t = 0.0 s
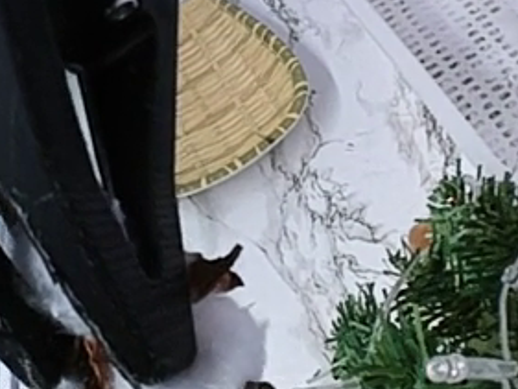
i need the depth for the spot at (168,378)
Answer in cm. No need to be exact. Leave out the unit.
9
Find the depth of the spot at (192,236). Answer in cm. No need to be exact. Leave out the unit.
48
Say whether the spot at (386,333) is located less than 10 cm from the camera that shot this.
no
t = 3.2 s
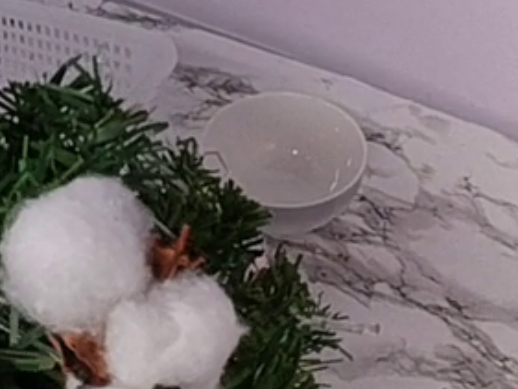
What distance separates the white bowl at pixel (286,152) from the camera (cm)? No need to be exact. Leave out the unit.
49
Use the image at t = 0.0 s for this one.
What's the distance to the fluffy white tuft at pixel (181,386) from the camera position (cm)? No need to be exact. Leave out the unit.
9
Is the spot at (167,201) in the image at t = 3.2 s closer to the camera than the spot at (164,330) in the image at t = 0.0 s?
no
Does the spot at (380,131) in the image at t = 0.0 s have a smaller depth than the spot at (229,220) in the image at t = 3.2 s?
no
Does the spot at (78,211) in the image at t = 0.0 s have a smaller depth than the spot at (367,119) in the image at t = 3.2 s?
yes
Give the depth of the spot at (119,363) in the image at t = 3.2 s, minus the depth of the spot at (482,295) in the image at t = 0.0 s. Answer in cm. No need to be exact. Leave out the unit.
-8
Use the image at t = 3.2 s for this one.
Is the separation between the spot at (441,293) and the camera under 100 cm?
yes
